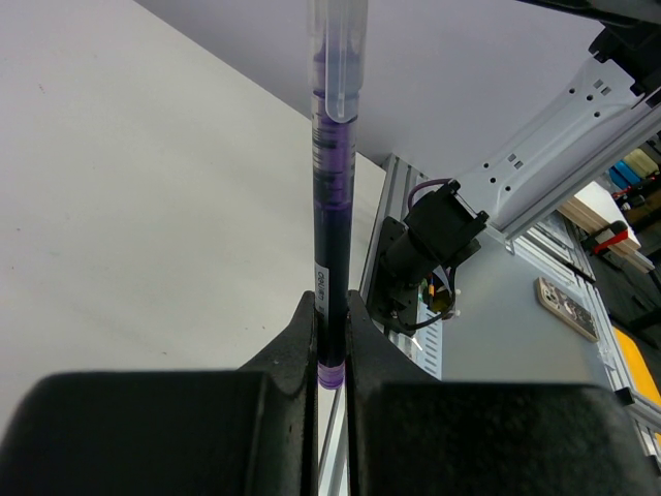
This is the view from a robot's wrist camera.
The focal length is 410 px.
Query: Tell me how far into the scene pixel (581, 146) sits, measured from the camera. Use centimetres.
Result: 70
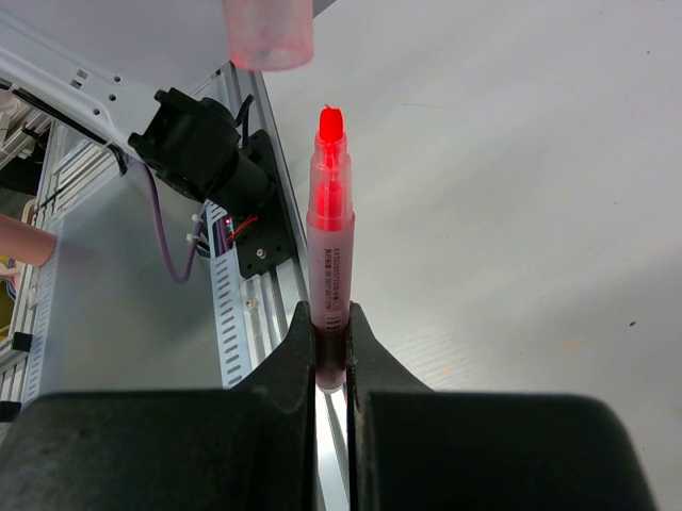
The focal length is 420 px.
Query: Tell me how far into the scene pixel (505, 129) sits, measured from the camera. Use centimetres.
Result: 36
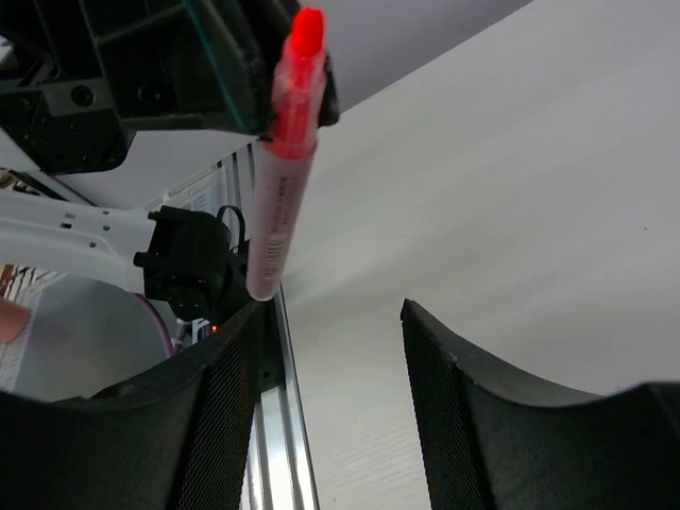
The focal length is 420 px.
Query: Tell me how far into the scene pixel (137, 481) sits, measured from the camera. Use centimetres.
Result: 6
